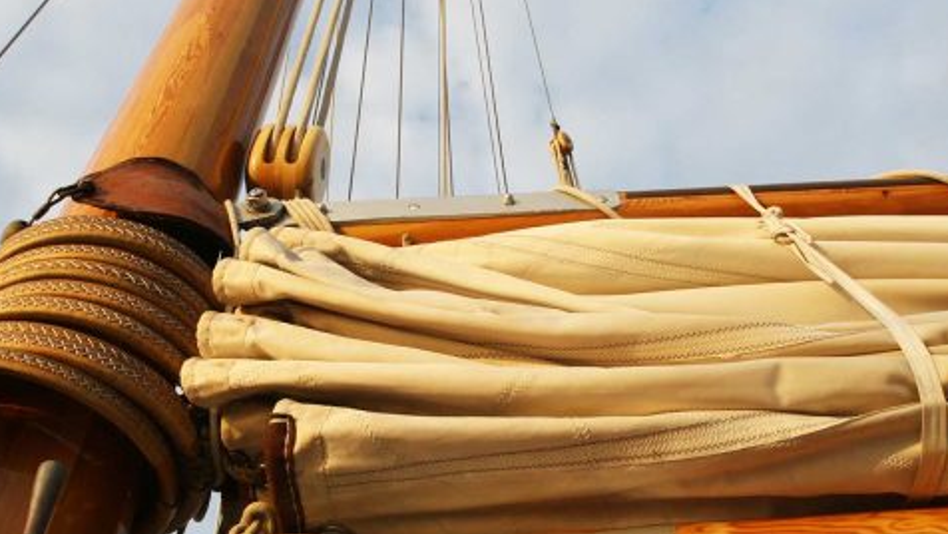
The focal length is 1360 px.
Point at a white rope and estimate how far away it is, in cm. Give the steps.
Position in the image: (899, 333)
Edges: (743, 186), (947, 457)
Size in pixels = √((947 - 743)² + (457 - 186)²) = 339 px
Physical size ≈ 38.1 cm
Depth = focal length · physical size / size in pixels = 1360 · 38.1 / 339 = 152.8 cm
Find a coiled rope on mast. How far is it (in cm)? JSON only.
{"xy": [84, 343], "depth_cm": 154.8}
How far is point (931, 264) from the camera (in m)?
1.799
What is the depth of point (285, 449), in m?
1.443
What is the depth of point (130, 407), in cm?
155.5
